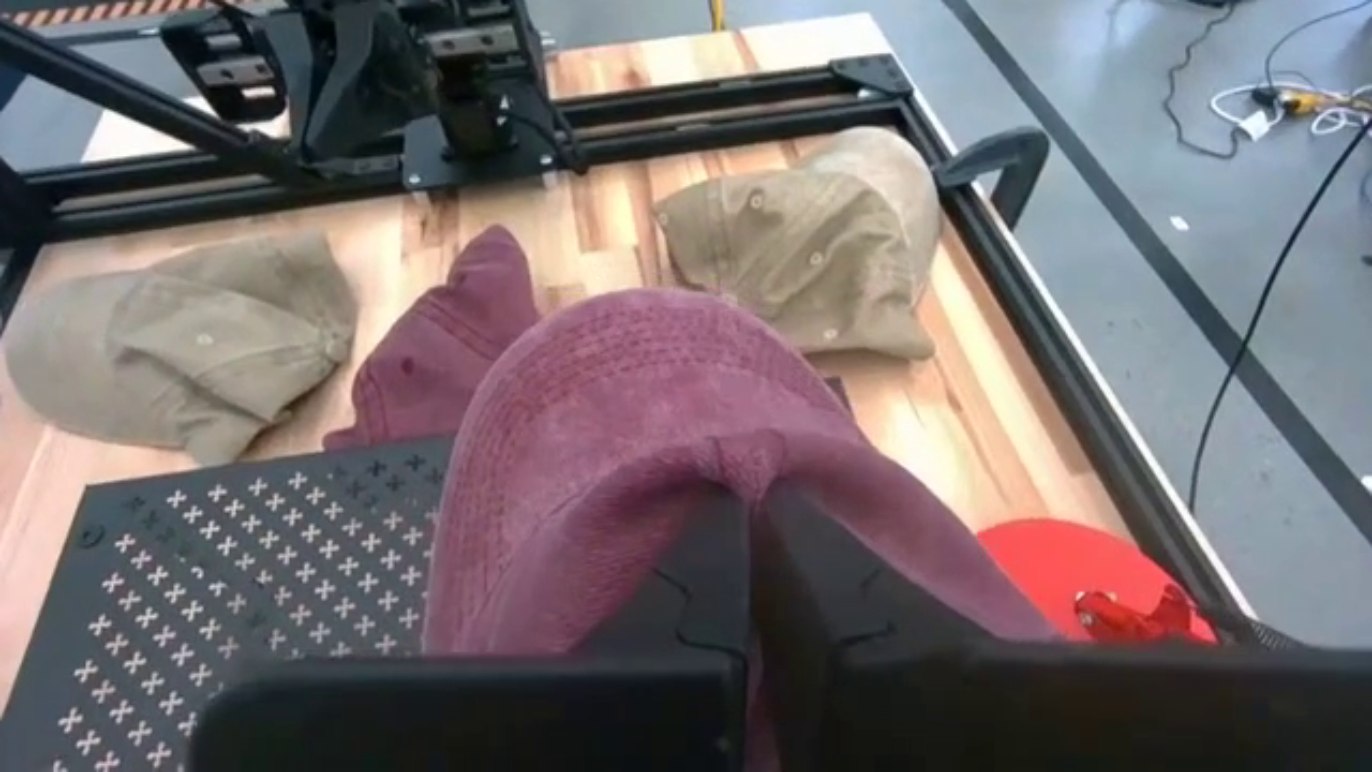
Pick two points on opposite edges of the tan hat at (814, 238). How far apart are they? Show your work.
True span ≈ 20.3 cm
Edges: (666, 231), (936, 245)
Span in the image = √((936 − 666)² + (245 − 231)²) = 270 px
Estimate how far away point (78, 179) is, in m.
0.58
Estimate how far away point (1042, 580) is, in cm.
36.9
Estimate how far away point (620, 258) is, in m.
0.54
